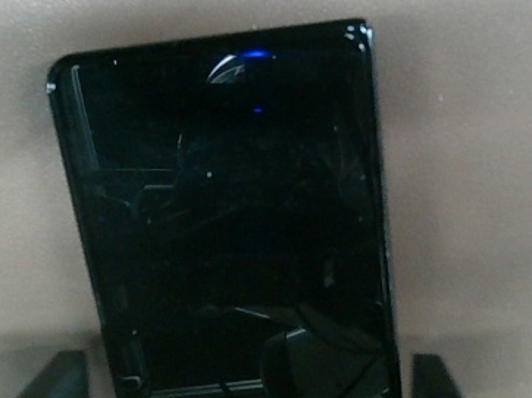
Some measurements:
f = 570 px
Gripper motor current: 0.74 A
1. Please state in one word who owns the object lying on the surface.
The owner cannot be determined from the photo.
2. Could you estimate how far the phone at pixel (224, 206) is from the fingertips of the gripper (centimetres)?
~6.3 cm.
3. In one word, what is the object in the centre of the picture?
Phone
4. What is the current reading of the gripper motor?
The gripper motor current is 0.74 A.
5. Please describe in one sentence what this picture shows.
The picture shows a glossy black phone lying on a plain greyish-brown surface, with dark gripper tips partly visible at the bottom corners.
